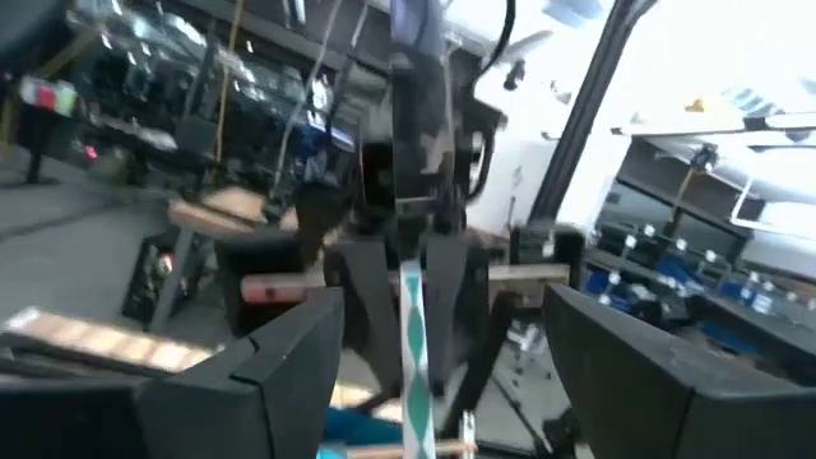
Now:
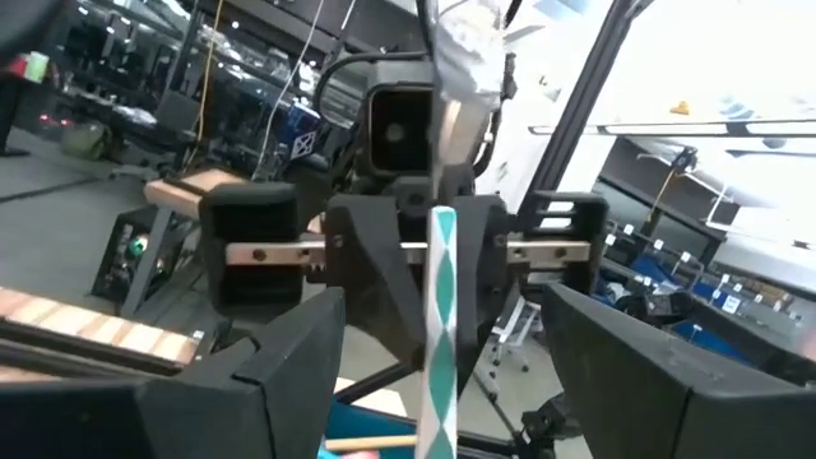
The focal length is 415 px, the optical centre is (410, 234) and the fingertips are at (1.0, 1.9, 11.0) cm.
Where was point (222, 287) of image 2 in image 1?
[239, 315]
